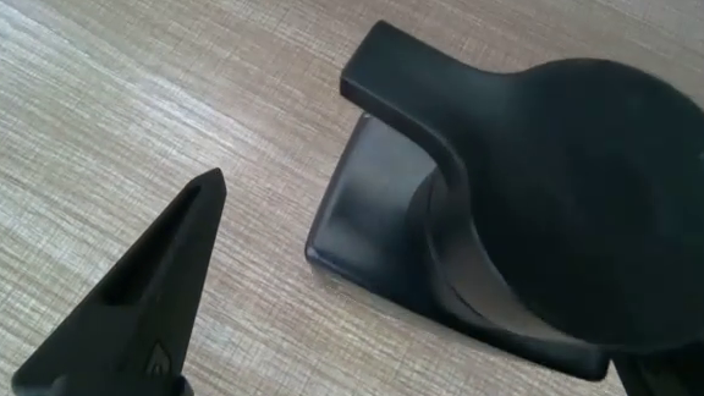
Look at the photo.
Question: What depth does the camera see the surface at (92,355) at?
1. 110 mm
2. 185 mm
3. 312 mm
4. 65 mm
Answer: 4. 65 mm

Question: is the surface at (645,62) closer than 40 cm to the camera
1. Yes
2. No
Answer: 1. Yes

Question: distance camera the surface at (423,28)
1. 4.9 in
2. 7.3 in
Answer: 2. 7.3 in

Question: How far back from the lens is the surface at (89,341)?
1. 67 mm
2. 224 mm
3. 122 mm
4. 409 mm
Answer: 1. 67 mm

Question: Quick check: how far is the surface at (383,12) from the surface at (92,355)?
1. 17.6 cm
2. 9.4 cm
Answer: 1. 17.6 cm

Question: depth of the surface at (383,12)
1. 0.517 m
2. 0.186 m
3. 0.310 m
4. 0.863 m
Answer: 2. 0.186 m

